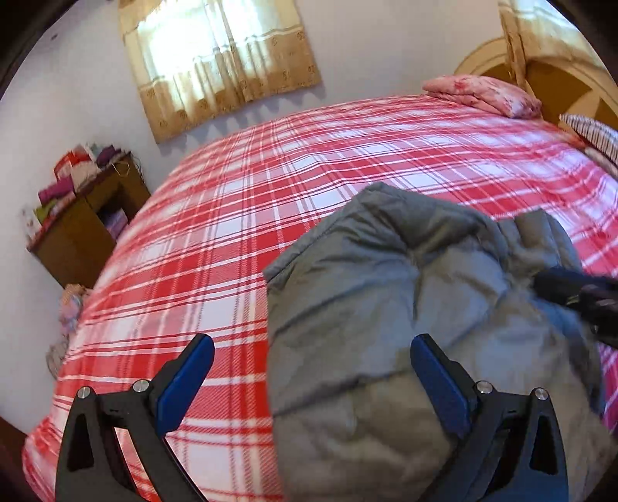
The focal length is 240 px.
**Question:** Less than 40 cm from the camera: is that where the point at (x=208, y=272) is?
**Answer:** yes

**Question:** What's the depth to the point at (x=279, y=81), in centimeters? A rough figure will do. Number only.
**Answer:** 152

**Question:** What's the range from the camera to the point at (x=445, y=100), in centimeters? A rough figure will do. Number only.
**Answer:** 84

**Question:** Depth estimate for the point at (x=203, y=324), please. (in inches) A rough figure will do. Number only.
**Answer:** 10

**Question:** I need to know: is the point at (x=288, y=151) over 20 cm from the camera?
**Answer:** yes

